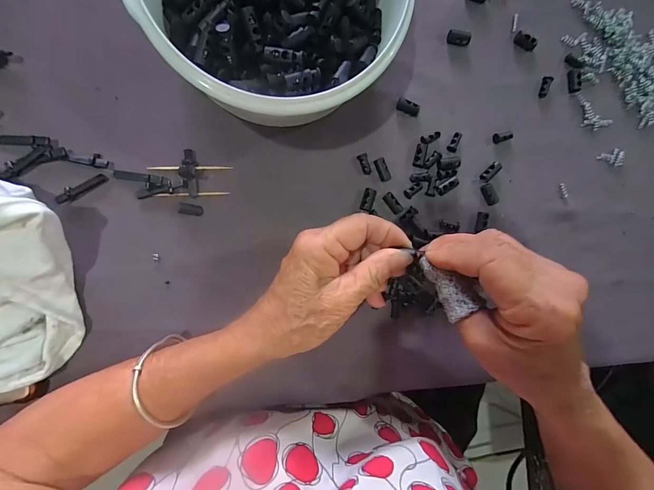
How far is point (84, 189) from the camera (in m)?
0.240
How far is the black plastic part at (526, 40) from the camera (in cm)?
28.4
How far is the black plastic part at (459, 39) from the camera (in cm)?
27.6
